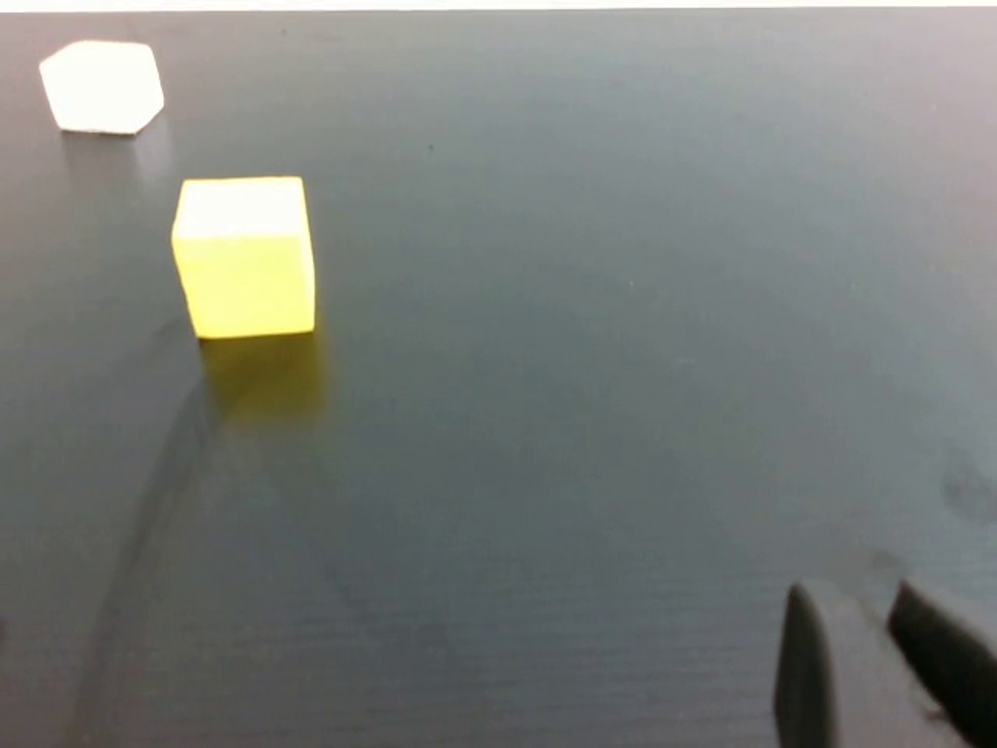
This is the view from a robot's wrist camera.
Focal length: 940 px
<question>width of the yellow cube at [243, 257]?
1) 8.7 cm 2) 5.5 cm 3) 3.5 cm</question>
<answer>3</answer>
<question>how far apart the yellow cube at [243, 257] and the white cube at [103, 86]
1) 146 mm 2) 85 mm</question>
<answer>1</answer>
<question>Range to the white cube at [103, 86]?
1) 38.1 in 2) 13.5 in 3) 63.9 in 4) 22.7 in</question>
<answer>2</answer>
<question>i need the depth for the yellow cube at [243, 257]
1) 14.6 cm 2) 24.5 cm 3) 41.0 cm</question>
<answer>2</answer>
